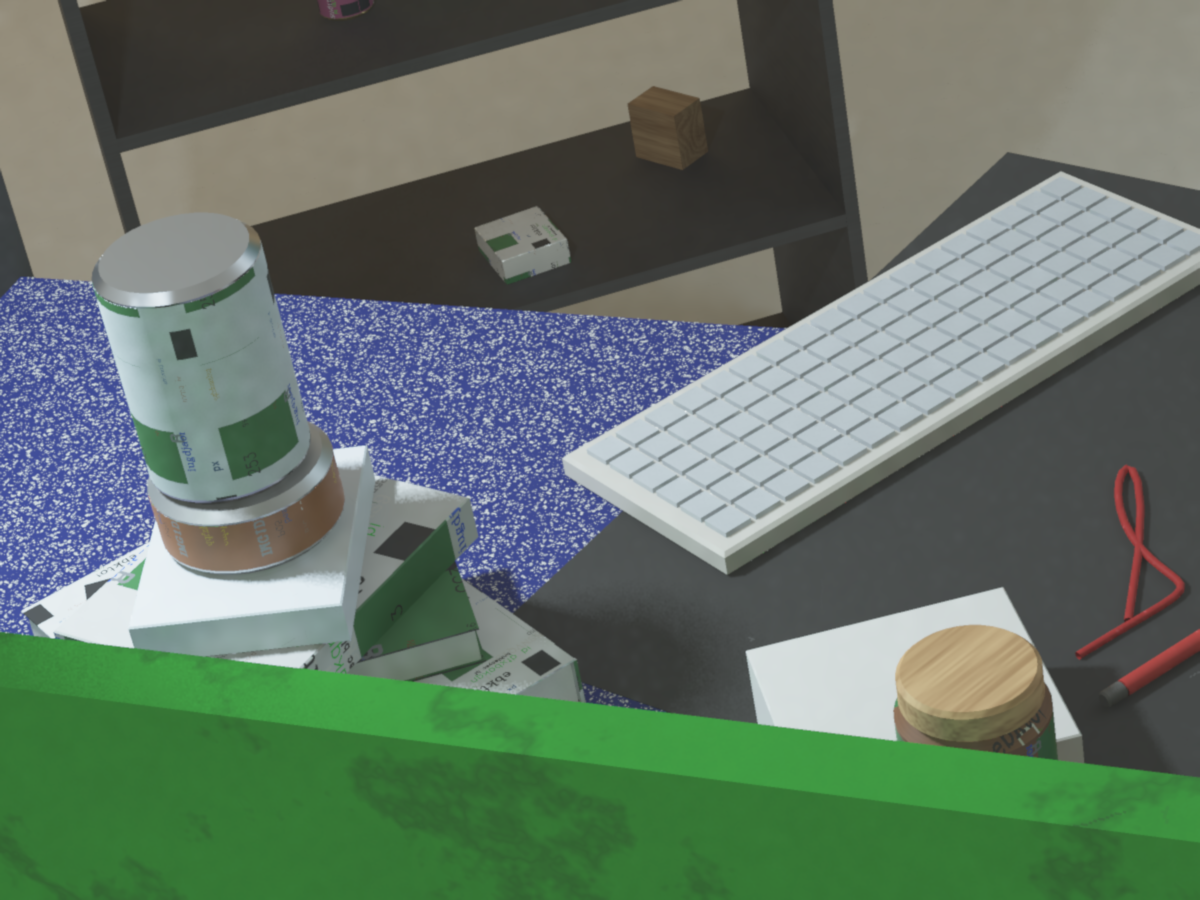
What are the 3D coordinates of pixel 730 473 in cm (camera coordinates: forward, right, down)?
(146.8, 6.5, 1.2)

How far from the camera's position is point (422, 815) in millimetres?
703

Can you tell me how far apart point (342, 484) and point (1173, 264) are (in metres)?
0.480

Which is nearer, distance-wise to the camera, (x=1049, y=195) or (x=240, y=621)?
(x=240, y=621)

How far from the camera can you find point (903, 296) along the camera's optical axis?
1.574m

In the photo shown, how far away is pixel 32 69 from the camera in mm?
4226

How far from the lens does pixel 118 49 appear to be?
2838 mm

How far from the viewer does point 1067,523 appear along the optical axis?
1.416m

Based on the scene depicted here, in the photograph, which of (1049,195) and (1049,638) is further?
(1049,195)

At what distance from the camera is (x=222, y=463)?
1286 mm

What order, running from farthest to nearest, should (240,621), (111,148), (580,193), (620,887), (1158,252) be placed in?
(580,193)
(111,148)
(1158,252)
(240,621)
(620,887)

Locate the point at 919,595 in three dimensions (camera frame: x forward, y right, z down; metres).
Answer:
(1.389, 0.150, 0.068)

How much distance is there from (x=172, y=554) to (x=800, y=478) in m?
0.318

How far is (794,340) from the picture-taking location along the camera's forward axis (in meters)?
1.556

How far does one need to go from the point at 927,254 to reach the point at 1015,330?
0.307 feet

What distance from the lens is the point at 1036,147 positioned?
11.773 feet

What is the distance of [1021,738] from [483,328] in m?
0.592
